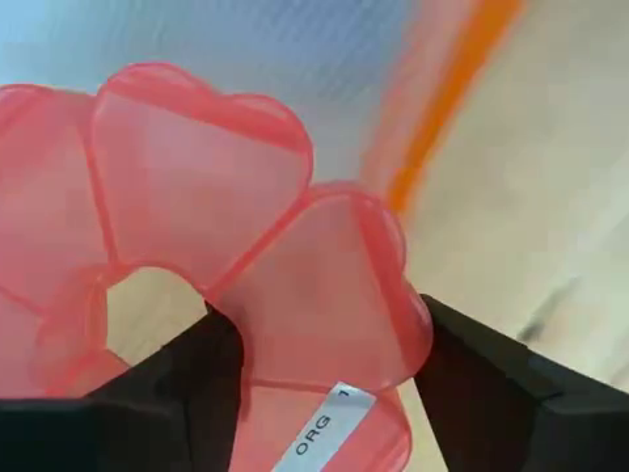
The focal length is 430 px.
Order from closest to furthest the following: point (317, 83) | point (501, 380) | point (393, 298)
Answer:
point (501, 380) < point (393, 298) < point (317, 83)

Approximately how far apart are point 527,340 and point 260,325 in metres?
0.173

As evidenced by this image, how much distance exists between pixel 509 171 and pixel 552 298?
0.214 feet

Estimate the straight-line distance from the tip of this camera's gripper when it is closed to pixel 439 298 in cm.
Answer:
11.2

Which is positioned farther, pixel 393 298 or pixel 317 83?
pixel 317 83

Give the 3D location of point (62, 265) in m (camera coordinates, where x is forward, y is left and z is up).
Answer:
(0.081, 0.051, -0.006)

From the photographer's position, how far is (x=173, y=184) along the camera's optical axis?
82 millimetres

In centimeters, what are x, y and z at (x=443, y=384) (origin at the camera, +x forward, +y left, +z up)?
(8.1, -2.4, -2.8)

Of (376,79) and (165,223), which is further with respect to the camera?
(376,79)

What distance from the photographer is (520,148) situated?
197mm

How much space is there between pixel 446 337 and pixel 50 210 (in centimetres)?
8.1

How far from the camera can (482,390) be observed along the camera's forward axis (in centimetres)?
6.8

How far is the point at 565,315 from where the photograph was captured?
0.213 m

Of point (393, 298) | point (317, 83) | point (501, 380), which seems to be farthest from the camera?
point (317, 83)

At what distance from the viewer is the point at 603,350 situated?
0.713 ft

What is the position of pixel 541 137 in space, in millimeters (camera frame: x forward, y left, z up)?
(197, -101, 44)

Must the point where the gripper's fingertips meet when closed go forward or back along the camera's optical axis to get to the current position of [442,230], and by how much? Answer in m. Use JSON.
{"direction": "forward", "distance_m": 0.090}

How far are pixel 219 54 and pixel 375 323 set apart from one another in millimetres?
141

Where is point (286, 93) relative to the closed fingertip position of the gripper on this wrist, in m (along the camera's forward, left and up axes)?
(0.074, 0.013, 0.082)

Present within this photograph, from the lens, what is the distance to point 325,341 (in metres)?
0.088

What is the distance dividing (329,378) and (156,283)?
0.129 meters

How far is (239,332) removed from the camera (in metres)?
0.086

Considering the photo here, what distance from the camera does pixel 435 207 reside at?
0.651ft

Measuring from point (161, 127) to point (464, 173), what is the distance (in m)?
0.152

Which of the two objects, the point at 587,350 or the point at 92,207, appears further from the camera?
the point at 587,350

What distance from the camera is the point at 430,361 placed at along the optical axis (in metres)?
0.087

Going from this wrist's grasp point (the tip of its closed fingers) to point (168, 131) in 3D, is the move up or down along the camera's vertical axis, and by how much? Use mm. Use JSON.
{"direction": "up", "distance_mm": 41}
